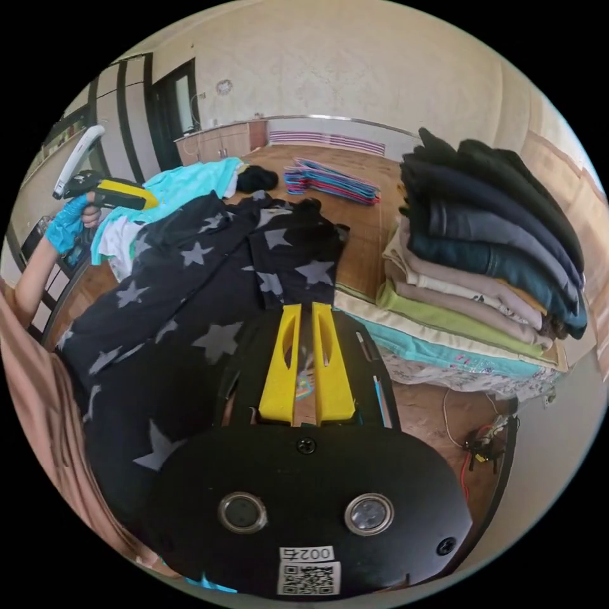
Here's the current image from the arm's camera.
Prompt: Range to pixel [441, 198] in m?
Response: Around 0.143 meters.

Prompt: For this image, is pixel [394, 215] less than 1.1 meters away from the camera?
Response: Yes.

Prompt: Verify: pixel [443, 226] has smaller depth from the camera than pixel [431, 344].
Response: Yes.

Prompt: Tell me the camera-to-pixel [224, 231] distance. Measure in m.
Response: Around 0.394 meters.

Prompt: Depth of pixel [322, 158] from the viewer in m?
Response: Around 1.025 meters.

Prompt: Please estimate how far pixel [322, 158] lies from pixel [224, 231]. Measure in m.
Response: Around 1.140 meters.

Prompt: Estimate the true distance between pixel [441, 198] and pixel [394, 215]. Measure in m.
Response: Around 0.475 meters.

